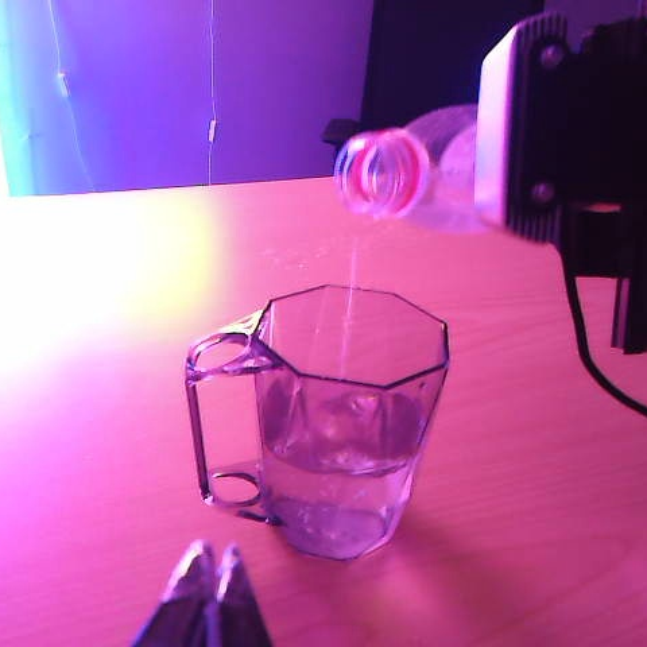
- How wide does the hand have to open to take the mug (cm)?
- 9.9 centimeters
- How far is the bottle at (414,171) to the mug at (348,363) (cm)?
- 9.7 centimeters
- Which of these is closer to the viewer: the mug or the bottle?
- The bottle
